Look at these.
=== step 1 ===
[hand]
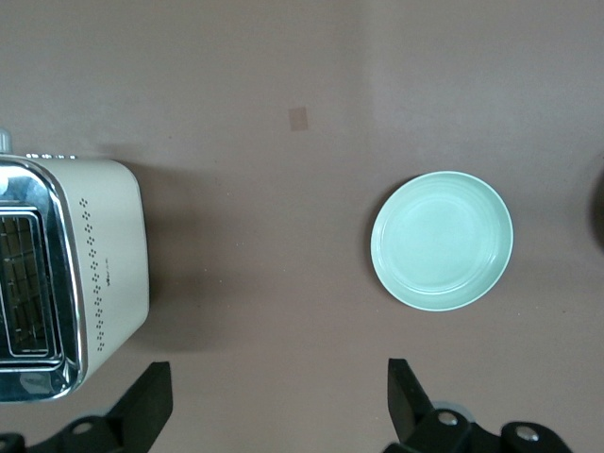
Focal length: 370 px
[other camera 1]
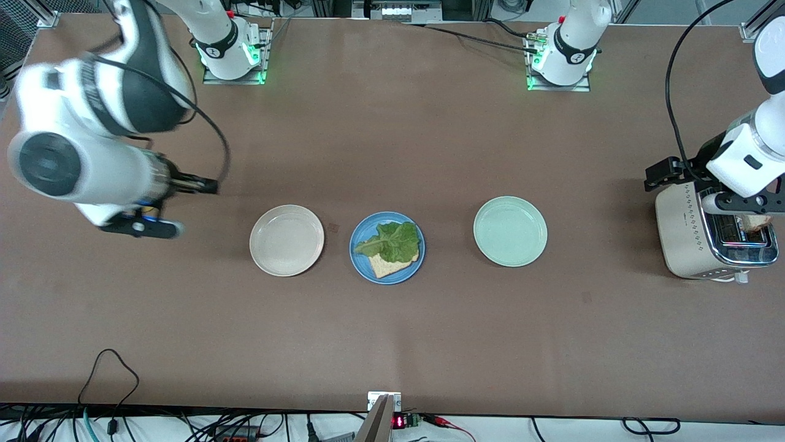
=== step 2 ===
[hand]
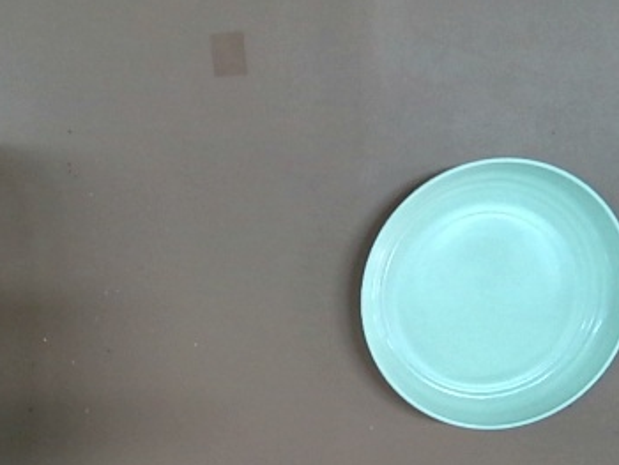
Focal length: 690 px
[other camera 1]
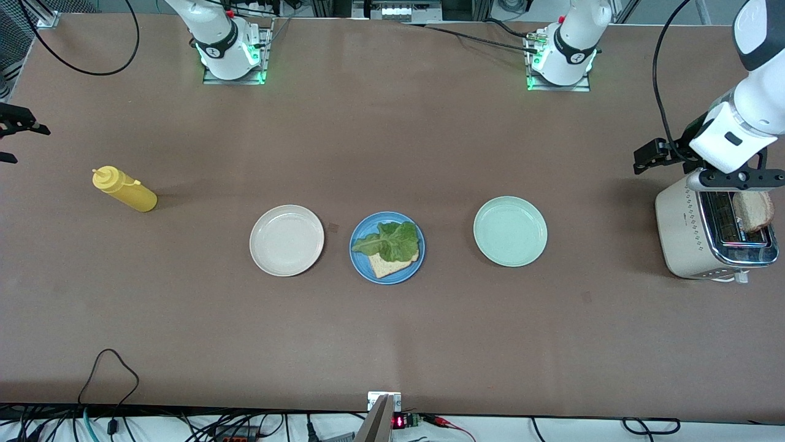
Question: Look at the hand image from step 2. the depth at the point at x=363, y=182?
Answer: 51.7 centimeters

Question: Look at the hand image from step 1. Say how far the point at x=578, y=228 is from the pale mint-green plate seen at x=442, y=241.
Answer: 20.3 centimeters

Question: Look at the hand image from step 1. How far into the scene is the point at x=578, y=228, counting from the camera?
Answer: 52.7 centimeters

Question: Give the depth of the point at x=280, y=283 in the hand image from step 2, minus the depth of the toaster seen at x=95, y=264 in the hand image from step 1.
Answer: 13.6 centimeters

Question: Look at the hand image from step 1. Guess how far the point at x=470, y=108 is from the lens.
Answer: 49.6 centimeters

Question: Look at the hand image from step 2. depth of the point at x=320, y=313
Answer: 52.1 centimeters

